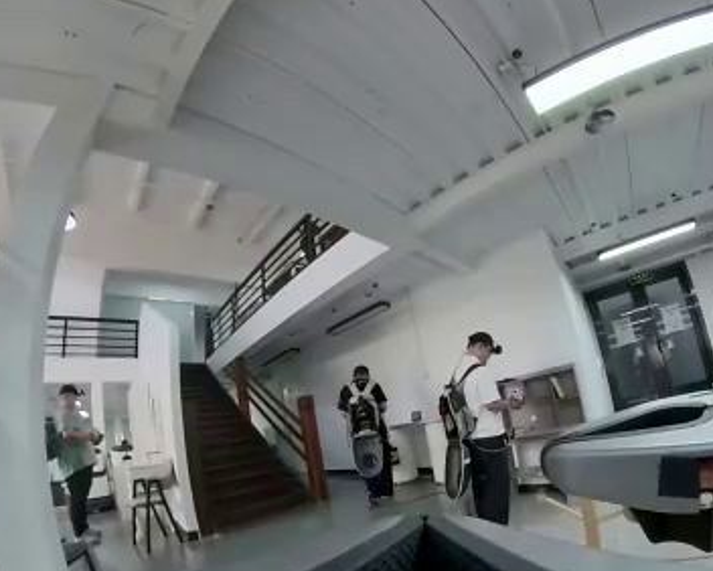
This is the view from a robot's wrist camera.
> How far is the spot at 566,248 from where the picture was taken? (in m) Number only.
3.42
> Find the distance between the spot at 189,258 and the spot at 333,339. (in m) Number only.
4.26
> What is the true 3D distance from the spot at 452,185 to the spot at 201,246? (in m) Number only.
6.54
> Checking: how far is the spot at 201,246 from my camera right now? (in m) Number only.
7.31
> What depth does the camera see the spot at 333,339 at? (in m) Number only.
5.05
